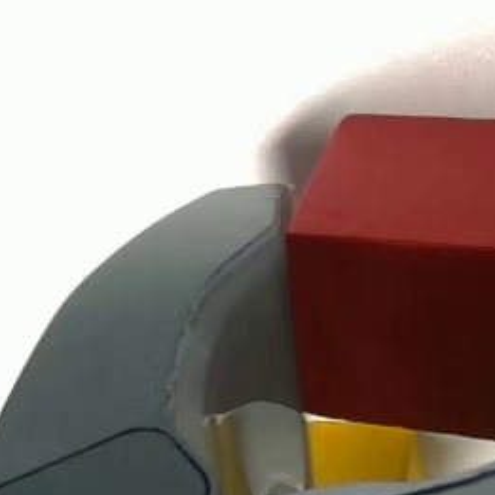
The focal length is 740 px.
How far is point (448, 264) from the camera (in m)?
0.102
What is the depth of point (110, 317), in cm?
9.0
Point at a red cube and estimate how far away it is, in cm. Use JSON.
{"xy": [429, 222], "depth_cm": 10.6}
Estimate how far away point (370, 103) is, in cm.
13.7
